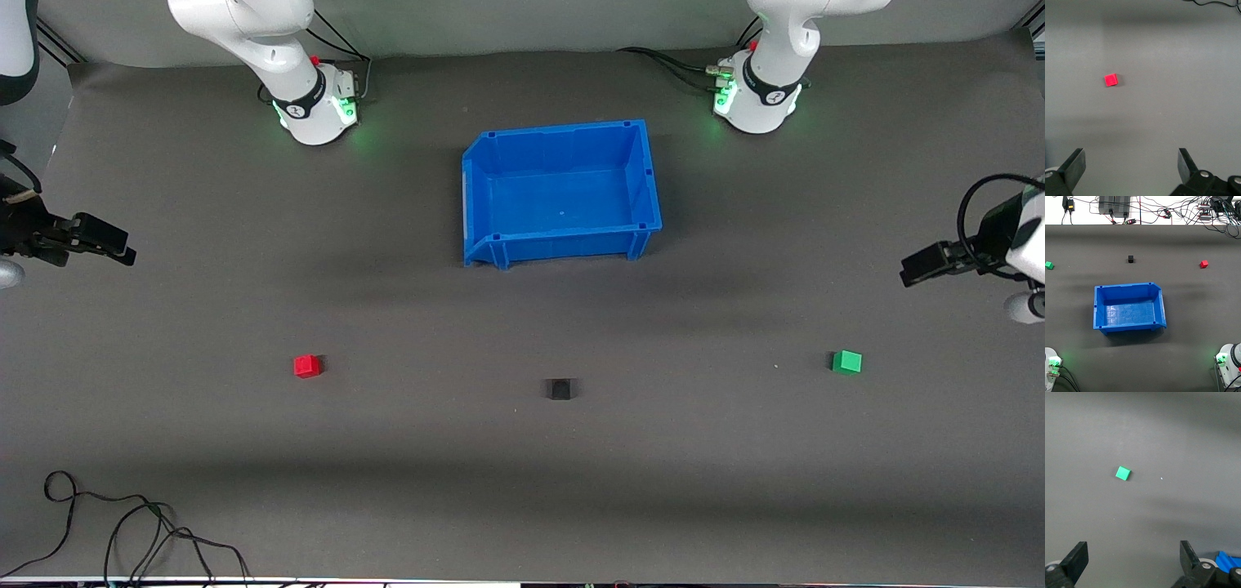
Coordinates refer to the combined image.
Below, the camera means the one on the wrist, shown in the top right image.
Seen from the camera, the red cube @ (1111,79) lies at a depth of 20.9 in.
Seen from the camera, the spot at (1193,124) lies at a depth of 23.7 in.
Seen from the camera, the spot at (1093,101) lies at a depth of 22.8 in.
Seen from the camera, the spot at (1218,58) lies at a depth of 22.2 in.
